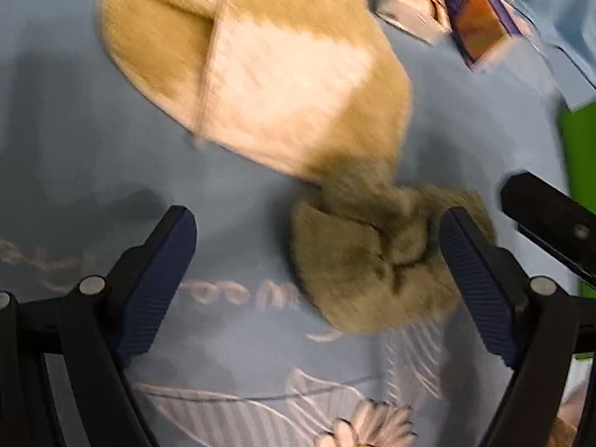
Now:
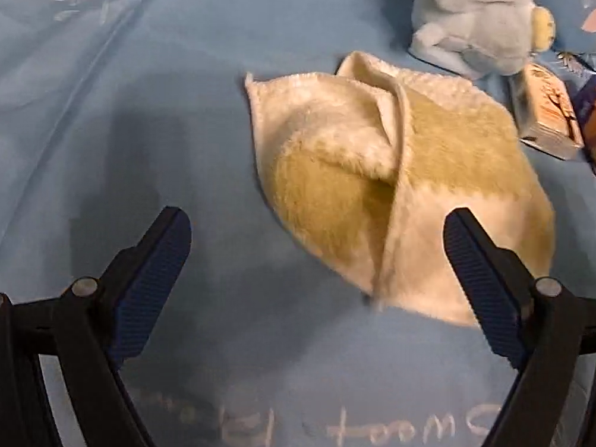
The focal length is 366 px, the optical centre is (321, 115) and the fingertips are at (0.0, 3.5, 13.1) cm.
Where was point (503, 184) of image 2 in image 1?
[336, 27]
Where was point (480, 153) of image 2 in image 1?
out of view
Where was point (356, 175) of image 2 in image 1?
[183, 10]
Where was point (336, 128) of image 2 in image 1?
out of view
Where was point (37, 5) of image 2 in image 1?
out of view
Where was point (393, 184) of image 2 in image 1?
[215, 16]
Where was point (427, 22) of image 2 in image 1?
out of view
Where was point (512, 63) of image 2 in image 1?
out of view
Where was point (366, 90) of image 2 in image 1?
out of view
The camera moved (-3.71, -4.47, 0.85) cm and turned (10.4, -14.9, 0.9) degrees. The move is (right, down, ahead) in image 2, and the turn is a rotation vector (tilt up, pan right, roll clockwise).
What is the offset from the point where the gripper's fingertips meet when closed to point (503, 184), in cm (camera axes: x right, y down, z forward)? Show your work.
Same point in image 1: (336, 27)
Lens distortion: too large to triangulate
Estimated depth: about 16.6 cm
Right of the camera: about 9.1 cm
Down from the camera: about 3.5 cm
From the fingertips = (right, down, depth) - fingertips = (9.1, 3.5, 16.6) - (0.0, 3.5, 13.1) = (9.1, 0.0, 3.5) cm
Would closing now pinch that exact spot? no
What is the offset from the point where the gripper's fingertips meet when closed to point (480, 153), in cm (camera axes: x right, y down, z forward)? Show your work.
Same point in image 1: out of view, so can't triangulate
Estimated depth: about 16.9 cm
Right of the camera: about 7.9 cm
Down from the camera: about 1.9 cm
From the fingertips = (right, down, depth) - fingertips = (7.9, 1.9, 16.9) - (0.0, 3.5, 13.1) = (7.9, -1.6, 3.8) cm
Would closing now pinch that exact spot? no
